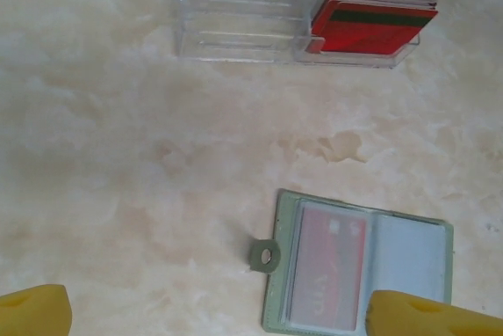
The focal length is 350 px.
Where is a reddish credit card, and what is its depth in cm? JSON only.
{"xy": [326, 286], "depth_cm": 25.9}
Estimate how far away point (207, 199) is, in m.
0.259
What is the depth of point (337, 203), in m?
0.275
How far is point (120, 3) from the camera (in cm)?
26.8
